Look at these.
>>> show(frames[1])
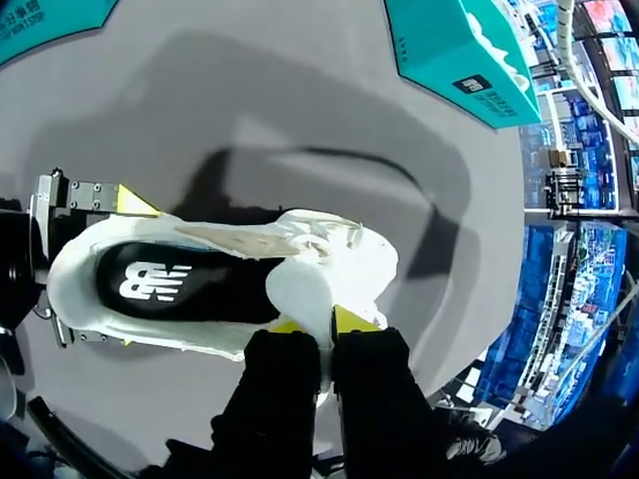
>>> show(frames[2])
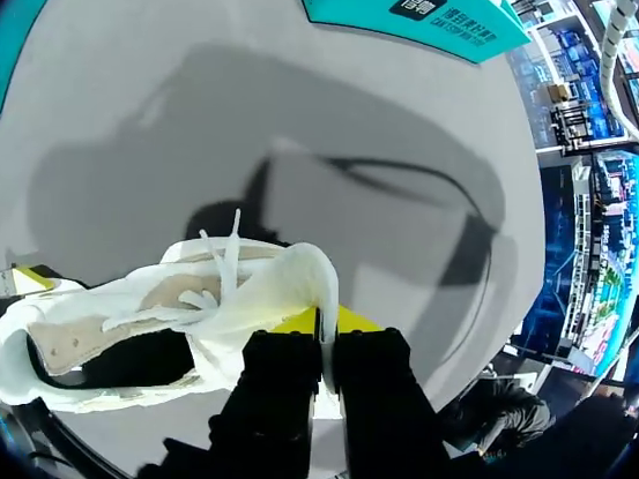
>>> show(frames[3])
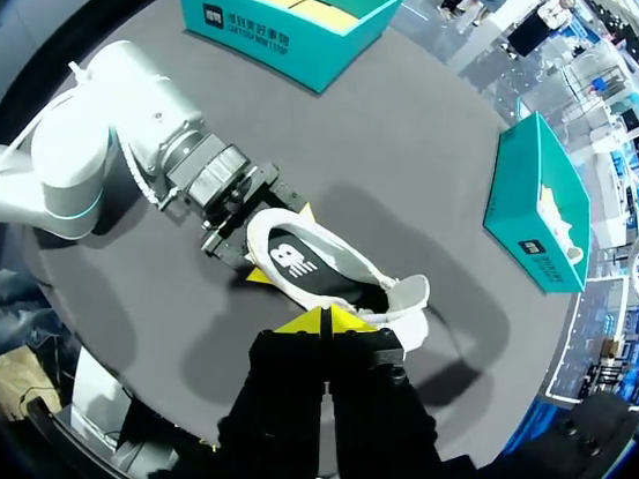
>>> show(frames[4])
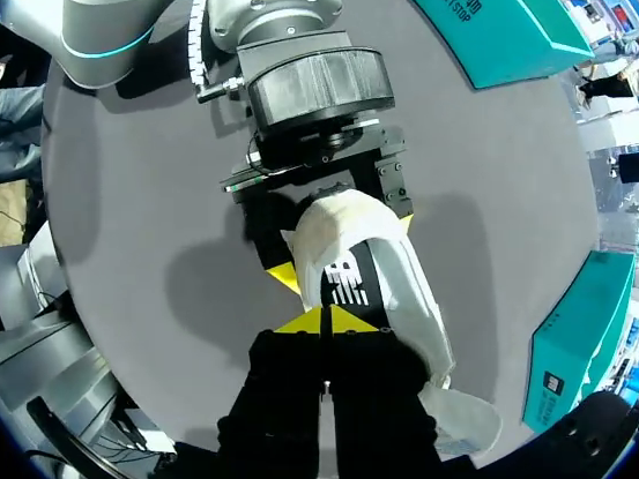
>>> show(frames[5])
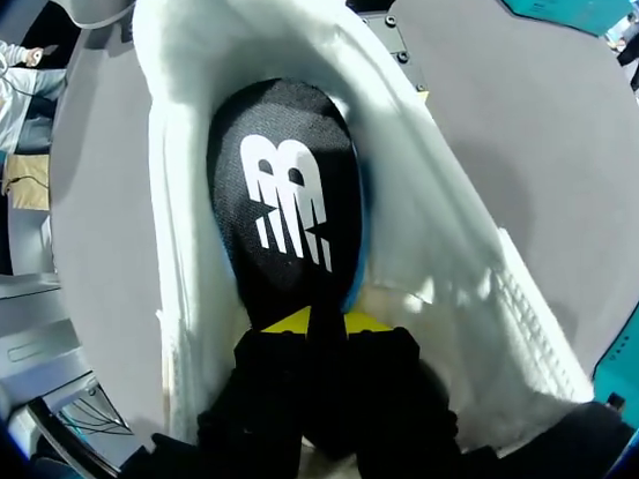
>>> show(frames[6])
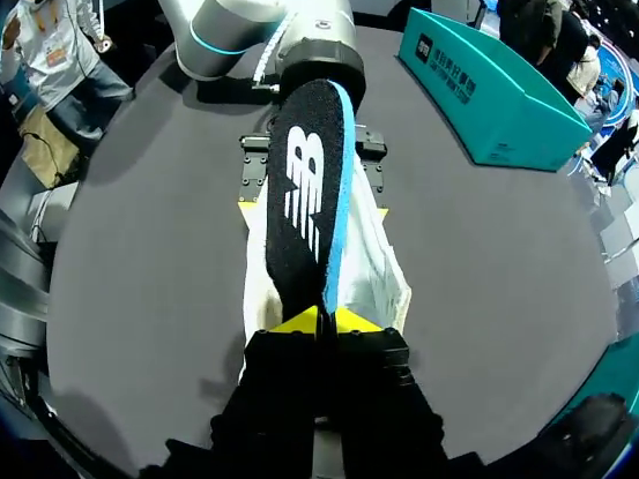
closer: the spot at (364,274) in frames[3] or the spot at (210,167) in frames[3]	the spot at (210,167) in frames[3]
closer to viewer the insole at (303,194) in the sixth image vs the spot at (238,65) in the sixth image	the insole at (303,194) in the sixth image
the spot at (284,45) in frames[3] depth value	0.298 m
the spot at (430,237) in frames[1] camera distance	0.346 m
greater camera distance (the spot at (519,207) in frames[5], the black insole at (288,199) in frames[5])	the spot at (519,207) in frames[5]
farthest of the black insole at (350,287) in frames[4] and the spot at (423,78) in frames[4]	the spot at (423,78) in frames[4]
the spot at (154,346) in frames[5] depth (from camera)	0.159 m
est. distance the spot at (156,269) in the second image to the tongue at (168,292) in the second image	0.019 m
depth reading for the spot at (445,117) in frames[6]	0.344 m
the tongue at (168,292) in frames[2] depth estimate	0.149 m
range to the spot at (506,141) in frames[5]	0.120 m
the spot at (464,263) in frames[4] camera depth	0.247 m
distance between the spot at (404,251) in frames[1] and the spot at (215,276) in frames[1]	0.241 m
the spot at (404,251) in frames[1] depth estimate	0.320 m
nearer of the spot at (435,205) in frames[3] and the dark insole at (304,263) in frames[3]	the dark insole at (304,263) in frames[3]
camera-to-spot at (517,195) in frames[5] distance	0.122 m
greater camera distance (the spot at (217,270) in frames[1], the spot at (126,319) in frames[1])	the spot at (217,270) in frames[1]
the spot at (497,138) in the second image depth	0.334 m
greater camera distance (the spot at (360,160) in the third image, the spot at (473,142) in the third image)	the spot at (473,142) in the third image
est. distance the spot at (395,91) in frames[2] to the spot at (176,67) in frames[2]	0.235 m
